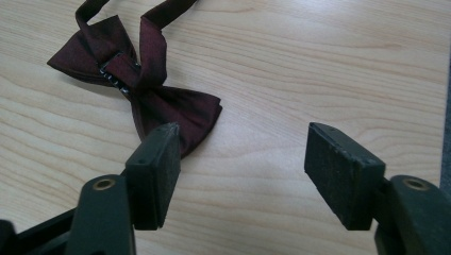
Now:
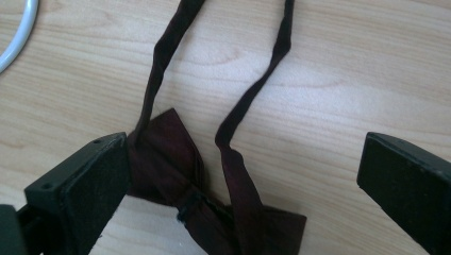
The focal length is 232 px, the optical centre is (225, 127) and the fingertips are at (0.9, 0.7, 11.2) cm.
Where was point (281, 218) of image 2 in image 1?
[197, 99]
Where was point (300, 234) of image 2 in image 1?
[214, 115]
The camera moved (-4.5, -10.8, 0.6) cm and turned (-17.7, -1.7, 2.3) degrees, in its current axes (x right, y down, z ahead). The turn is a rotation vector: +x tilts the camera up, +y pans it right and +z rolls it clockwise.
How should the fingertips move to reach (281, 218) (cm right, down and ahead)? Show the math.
Match in image 1: (197, 99)
Lens distortion: small
Without the rotation = (197, 99) rotated by (17.7, 1.7, -2.3) degrees = (199, 22)
Shift in y = 22 - 218 = -196 px
Pixels from centre = 22 - 127 = -105 px
Depth = (focal length * move down - pixels from centre * move ahead) / shift = (232 * (-10.8) - (-105) * 0.6) / (-196) = (-2505.6 - (-63)) / (-196) = -2442.6 / (-196) = 12.5 cm
Right of the camera = (x - centre x) * depth / focal length = (281 - 225) * 12.5 / 232 = 3.0 cm
Down from the camera = (y - centre y) * depth / focal length = (218 - 127) * 12.5 / 232 = 4.9 cm
From the fingertips = (right, down, depth) - fingertips = (3.0, 4.9, 12.5) - (0.9, 0.7, 11.2) = (2.1, 4.2, 1.3) cm
Would the fingertips close on that exact spot? no
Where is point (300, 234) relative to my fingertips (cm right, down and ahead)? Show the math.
Match in image 1: (214, 115)
Lens distortion: small
Without the rotation = (214, 115) rotated by (17.7, 1.7, -2.3) degrees = (218, 40)
Shift in y = 40 - 234 = -194 px
Pixels from centre = 40 - 127 = -87 px
Depth = (focal length * move down - pixels from centre * move ahead) / shift = (232 * (-10.8) - (-87) * 0.6) / (-194) = (-2505.6 - (-52.2)) / (-194) = -2453.4 / (-194) = 12.6 cm
Right of the camera = (x - centre x) * depth / focal length = (300 - 225) * 12.6 / 232 = 4.1 cm
Down from the camera = (y - centre y) * depth / focal length = (234 - 127) * 12.6 / 232 = 5.8 cm
From the fingertips = (right, down, depth) - fingertips = (4.1, 5.8, 12.6) - (0.9, 0.7, 11.2) = (3.2, 5.1, 1.4) cm
Would the fingertips close on that exact spot? no
